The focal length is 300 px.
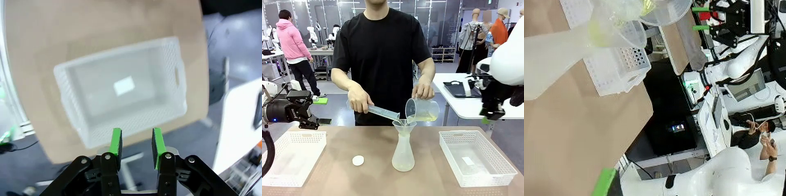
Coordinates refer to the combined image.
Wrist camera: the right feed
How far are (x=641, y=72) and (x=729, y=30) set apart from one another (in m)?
0.276

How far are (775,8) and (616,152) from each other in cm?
47.7

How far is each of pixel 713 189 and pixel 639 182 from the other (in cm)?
25.0

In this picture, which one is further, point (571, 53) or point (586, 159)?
point (586, 159)

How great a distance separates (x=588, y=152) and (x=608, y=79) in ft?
0.638

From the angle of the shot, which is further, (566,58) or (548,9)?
(548,9)

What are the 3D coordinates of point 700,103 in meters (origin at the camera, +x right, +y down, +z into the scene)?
(0.311, 0.040, 2.039)

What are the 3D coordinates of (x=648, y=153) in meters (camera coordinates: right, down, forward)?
(-0.073, 0.552, 2.919)

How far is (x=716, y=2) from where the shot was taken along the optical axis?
2.038 feet

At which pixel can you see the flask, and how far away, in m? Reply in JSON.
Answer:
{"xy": [549, 57], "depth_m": 0.426}

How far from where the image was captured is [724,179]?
707mm

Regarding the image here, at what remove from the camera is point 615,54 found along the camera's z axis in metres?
0.793

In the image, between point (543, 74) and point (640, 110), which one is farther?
point (640, 110)

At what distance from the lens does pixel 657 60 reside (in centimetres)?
261.4

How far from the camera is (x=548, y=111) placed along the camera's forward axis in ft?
1.708

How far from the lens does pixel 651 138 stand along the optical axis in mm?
3056

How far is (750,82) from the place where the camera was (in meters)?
2.749

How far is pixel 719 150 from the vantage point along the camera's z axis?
82.25 inches
